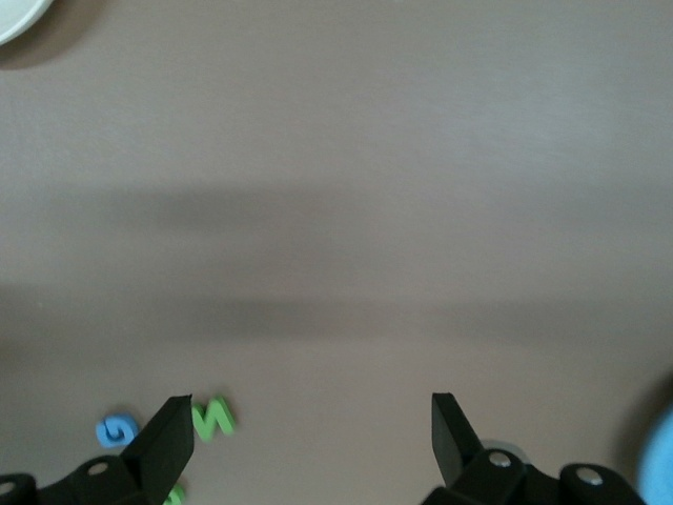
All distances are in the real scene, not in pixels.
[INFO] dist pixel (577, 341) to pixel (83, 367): 39.3 cm.
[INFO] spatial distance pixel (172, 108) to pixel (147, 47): 4.3 cm.
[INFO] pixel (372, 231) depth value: 29.7 cm.
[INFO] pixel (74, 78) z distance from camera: 28.2 cm.
